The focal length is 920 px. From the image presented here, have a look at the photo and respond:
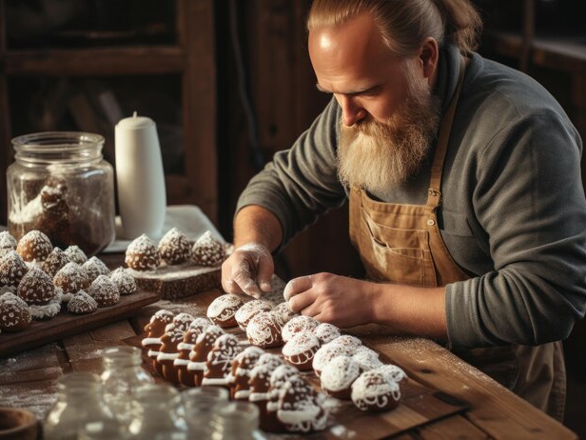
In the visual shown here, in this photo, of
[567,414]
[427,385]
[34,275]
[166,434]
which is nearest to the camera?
[166,434]

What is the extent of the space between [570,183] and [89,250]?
1.33m

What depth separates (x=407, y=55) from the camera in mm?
2226

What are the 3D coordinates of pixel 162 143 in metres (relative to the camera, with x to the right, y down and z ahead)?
(-0.59, -0.35, 4.18)

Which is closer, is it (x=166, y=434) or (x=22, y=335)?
(x=166, y=434)

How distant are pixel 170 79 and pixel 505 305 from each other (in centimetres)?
241

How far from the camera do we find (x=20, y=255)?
2.43 metres

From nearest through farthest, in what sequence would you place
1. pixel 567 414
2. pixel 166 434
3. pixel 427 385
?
1. pixel 166 434
2. pixel 427 385
3. pixel 567 414

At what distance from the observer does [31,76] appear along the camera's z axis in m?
3.93

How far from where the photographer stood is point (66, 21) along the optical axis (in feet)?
12.9

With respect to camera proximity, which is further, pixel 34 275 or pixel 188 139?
pixel 188 139

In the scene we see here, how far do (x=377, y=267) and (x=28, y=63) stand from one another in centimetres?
203

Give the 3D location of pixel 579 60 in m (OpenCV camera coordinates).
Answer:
(1.15, -0.64, 3.69)

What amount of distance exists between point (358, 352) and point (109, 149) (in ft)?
8.09

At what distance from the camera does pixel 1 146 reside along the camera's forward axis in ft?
12.9

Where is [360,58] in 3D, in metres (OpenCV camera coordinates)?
(0.16, -0.38, 2.17)

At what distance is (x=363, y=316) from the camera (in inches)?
83.3

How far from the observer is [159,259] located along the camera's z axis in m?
2.46

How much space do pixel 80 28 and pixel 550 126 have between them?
2.43 m

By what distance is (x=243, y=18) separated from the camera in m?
4.29

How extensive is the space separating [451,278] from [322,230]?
7.31ft

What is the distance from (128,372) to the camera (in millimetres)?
1524

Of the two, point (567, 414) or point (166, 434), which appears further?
point (567, 414)
